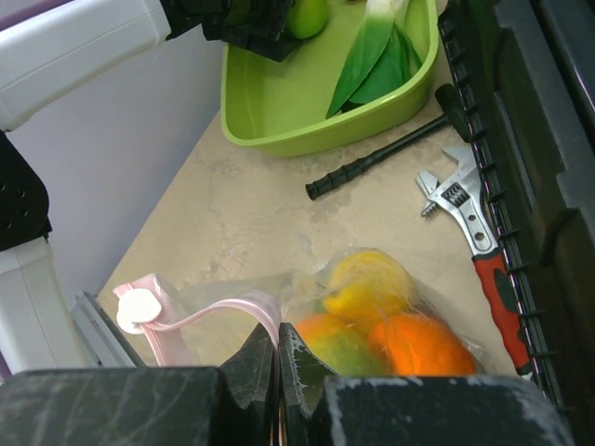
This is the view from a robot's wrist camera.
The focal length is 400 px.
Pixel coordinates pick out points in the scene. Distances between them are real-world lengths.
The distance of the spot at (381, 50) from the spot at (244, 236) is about 28.2 centimetres.
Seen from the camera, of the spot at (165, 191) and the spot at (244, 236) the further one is the spot at (165, 191).
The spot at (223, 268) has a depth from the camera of 54.2 centimetres.
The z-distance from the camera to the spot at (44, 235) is 30.4 centimetres.
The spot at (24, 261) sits 29.7 centimetres from the camera.
